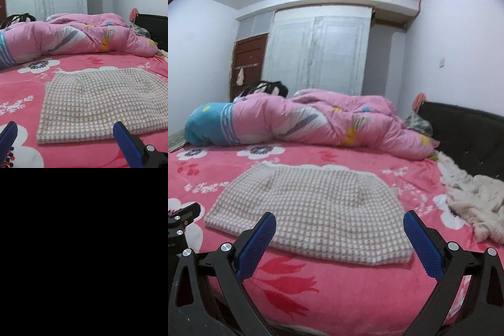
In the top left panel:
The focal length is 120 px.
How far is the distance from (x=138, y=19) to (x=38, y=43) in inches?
56.82

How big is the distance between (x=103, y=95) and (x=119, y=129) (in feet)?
0.77

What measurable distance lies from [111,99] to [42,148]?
217 mm

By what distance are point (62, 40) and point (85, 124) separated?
2.037 feet

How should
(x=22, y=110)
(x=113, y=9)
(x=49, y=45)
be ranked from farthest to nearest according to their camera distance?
(x=113, y=9)
(x=49, y=45)
(x=22, y=110)

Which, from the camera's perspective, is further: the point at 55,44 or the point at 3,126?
the point at 55,44

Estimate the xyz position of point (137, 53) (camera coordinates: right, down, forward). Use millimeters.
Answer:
(427, -243, 842)

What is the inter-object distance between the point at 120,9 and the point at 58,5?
1.27 meters

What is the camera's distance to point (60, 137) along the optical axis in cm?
23.4

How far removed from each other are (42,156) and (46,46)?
2.252 ft

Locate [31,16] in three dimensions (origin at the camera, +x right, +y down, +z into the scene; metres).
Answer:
(-0.603, -0.850, 1.176)

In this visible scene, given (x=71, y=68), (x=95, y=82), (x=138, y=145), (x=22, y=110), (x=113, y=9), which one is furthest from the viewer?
(x=113, y=9)

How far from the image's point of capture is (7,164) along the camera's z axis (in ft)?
0.57

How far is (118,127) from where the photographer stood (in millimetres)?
105

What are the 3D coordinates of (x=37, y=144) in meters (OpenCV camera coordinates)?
(-0.103, 0.138, 0.230)

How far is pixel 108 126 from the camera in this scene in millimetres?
259

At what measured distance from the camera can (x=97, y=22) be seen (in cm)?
89.2

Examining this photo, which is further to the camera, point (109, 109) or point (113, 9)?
point (113, 9)

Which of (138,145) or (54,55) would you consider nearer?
(138,145)

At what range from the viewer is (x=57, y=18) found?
876 millimetres

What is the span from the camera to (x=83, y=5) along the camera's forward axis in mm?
1918

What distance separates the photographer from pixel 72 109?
0.30m

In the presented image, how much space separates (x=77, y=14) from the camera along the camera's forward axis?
3.029ft
